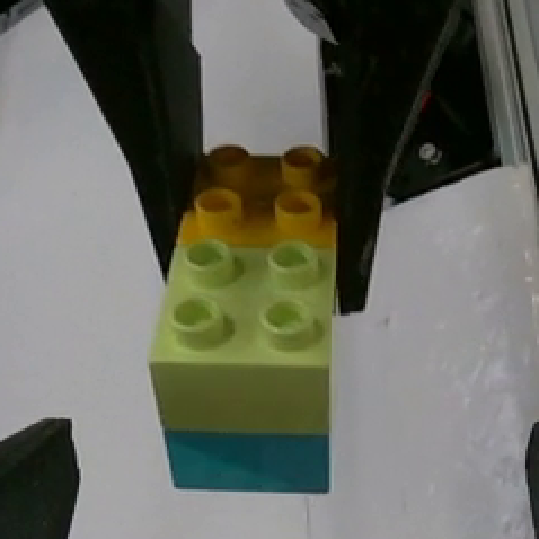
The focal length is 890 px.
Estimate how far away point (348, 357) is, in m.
0.493
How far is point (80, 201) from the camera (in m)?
0.709
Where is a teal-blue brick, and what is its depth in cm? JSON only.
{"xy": [206, 458], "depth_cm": 17.0}
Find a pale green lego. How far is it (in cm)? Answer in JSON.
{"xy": [240, 357], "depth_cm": 15.2}
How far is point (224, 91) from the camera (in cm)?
65.7
